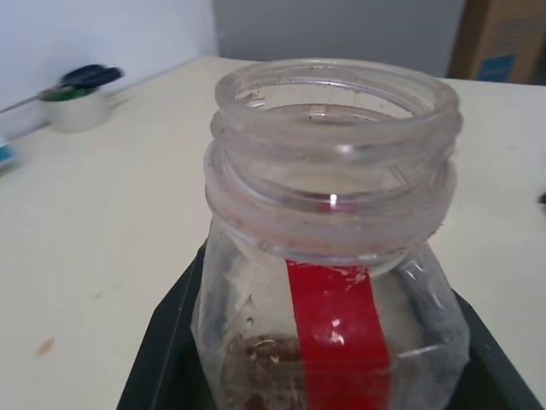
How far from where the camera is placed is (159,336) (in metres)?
0.064

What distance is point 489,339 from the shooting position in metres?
0.070

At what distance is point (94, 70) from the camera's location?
0.514 meters

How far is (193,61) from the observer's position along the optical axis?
0.811 meters

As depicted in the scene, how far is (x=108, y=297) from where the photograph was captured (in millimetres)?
248

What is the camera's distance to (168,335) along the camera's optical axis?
0.064m

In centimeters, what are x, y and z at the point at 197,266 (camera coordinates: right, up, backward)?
(-1.7, -1.4, -7.8)

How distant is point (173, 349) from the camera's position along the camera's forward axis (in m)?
0.062

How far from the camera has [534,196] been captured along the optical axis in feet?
0.943

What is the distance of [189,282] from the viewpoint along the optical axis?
0.245 ft
